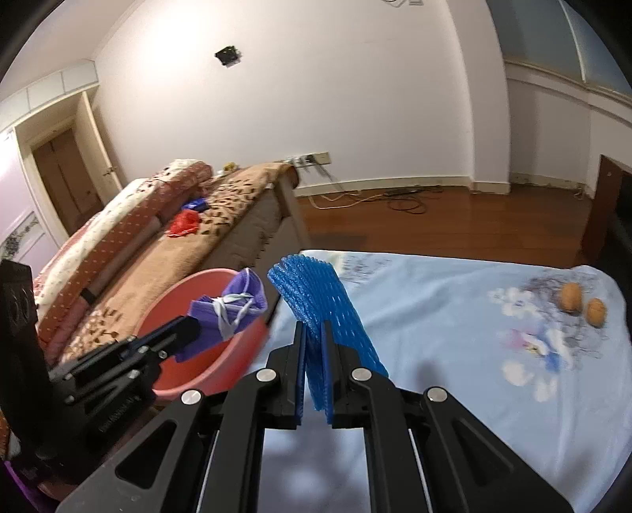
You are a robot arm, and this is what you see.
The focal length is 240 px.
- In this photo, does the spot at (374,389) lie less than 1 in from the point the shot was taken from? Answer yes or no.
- no
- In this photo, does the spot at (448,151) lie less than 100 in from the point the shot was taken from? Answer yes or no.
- yes
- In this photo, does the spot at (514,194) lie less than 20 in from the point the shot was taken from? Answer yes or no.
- no
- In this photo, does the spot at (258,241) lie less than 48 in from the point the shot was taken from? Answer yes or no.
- yes
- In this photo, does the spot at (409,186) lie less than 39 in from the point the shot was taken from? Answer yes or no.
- no
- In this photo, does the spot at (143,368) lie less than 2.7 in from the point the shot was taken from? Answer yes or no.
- no
